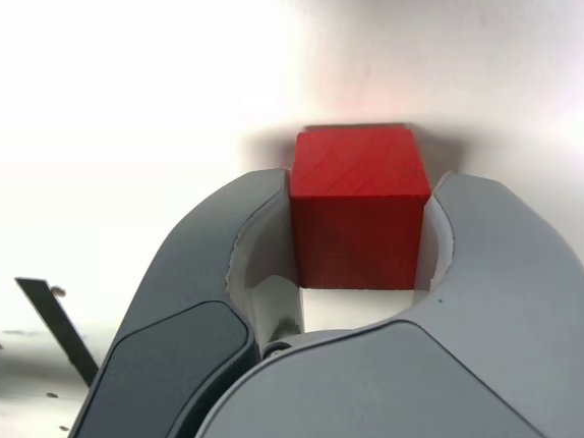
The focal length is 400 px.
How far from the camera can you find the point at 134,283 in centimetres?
22.2

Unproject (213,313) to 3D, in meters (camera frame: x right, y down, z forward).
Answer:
(-0.015, 0.017, 0.074)

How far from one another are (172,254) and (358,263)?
5.6 centimetres

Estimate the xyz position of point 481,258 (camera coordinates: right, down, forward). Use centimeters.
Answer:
(3.5, 0.7, 7.3)

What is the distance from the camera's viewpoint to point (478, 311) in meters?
0.063

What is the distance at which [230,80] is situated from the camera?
0.465 feet

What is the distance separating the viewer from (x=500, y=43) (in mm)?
124

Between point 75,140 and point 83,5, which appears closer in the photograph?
point 83,5

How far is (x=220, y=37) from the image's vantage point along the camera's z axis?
0.133 meters

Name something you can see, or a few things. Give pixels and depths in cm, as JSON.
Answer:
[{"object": "red cube", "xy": [357, 206], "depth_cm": 10.9}]

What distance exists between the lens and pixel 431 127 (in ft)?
0.475

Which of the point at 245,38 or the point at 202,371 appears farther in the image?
the point at 245,38

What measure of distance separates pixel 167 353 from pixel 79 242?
164 millimetres

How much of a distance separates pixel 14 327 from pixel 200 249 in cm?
25.1

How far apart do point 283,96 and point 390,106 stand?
3.9cm

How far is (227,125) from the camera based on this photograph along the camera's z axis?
0.503 feet

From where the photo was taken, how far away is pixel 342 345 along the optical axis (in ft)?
0.199

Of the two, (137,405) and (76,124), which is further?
(76,124)
